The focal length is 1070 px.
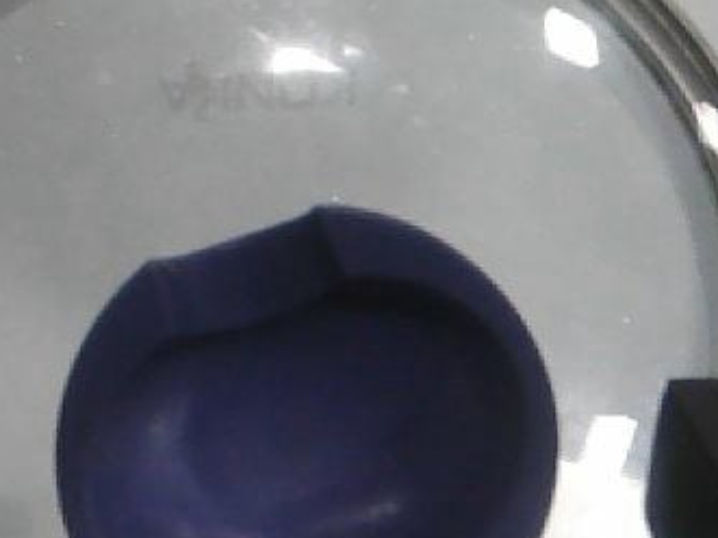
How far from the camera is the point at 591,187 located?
0.606ft

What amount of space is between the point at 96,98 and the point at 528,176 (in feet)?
0.242

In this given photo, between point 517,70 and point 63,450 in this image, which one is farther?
point 517,70

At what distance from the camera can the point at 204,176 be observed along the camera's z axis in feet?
0.579

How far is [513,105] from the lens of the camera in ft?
0.593

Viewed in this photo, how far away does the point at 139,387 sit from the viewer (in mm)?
128

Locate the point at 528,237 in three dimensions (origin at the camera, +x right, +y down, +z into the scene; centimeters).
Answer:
(2.9, -0.5, 18.5)

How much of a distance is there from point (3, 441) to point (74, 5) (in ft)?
0.243

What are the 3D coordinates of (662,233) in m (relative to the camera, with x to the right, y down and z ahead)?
(0.052, -0.006, 0.188)

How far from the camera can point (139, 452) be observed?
0.424 ft

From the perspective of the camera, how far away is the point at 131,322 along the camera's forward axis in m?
0.124

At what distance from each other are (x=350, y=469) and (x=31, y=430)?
0.072m

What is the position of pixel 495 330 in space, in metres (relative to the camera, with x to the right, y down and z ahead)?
(0.016, 0.007, 0.127)

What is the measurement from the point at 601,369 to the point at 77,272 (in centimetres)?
9.2

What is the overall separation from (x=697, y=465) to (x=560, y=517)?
0.100 metres

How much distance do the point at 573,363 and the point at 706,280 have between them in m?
0.027

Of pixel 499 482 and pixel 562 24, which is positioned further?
pixel 562 24

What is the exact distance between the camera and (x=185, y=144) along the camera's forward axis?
0.175 metres

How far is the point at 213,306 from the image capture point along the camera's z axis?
0.127 meters

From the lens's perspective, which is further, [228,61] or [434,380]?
[228,61]

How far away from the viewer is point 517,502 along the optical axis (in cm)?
13.1
